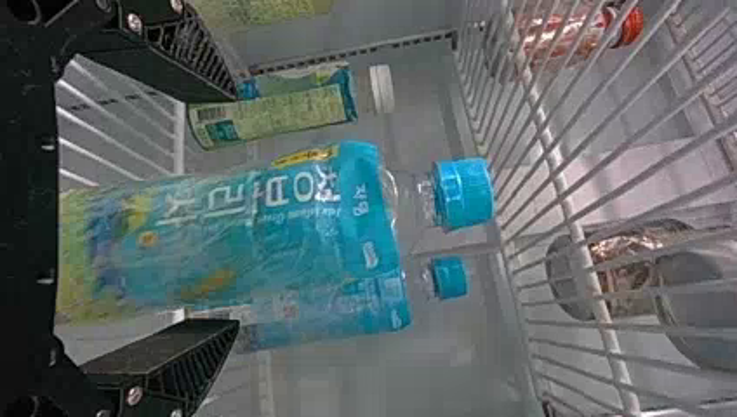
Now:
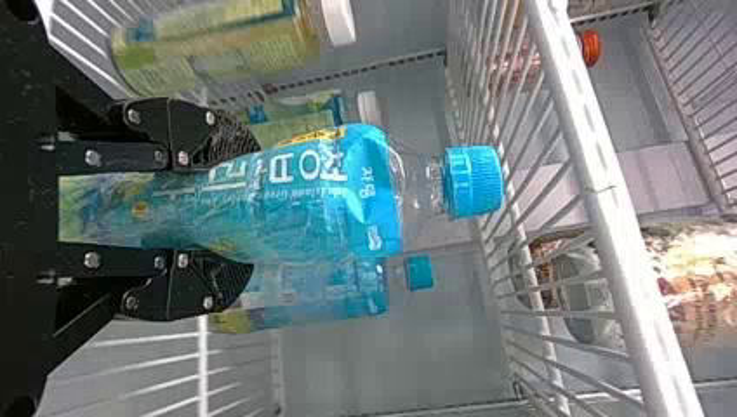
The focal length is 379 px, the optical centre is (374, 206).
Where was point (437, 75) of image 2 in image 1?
[444, 60]
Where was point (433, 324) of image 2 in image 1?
[446, 336]
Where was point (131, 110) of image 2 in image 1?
moved
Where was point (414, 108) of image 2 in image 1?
[418, 96]
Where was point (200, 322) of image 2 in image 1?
hidden
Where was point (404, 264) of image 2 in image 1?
[431, 268]
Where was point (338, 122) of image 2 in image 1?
[346, 98]
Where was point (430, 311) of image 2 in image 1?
[442, 322]
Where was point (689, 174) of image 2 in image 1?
[719, 169]
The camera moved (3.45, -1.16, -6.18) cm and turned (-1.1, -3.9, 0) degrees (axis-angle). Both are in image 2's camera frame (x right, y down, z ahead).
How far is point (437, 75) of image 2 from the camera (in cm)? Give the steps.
In image 1: (444, 60)
Lens distortion: small
Corrected for the turn = (444, 60) rotated by (1.1, 3.9, 0) degrees = (472, 49)
Disparity in x = 472 - 437 = 35 px
Pixels from centre = 472 - 374 = 98 px
Depth = (focal length · move right - pixels from centre · move ahead) / disparity = (379 · 3.45 - 98 · (-6.18)) / 35 = (1307.55 - (-605.64)) / 35 = 1913.19 / 35 = 54.7 cm
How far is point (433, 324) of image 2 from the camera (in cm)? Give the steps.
In image 1: (446, 336)
Lens distortion: small
Corrected for the turn = (446, 336) rotated by (1.1, 3.9, 0) degrees = (473, 330)
Disparity in x = 473 - 433 = 40 px
Pixels from centre = 473 - 374 = 99 px
Depth = (focal length · move right - pixels from centre · move ahead) / disparity = (379 · 3.45 - 99 · (-6.18)) / 40 = (1307.55 - (-611.82)) / 40 = 1919.37 / 40 = 48.0 cm
